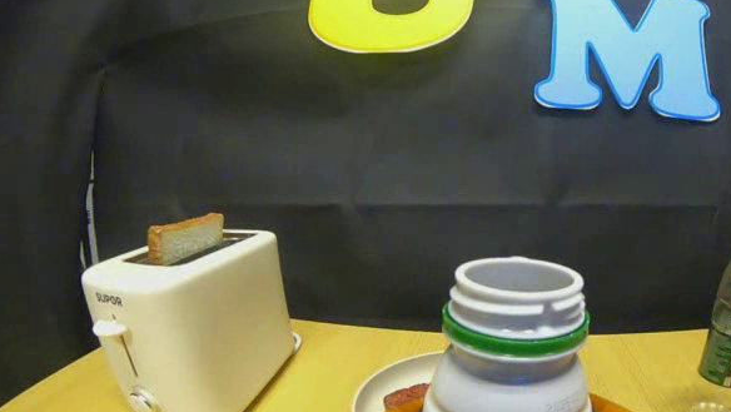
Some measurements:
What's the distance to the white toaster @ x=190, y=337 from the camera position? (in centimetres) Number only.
27.7
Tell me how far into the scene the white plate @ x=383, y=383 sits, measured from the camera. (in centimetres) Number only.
34.7
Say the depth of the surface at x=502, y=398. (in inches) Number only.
3.4
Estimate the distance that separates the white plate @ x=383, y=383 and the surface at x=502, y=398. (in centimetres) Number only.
29.1
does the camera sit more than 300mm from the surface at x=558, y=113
Yes.
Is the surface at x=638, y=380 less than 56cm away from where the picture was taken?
Yes.
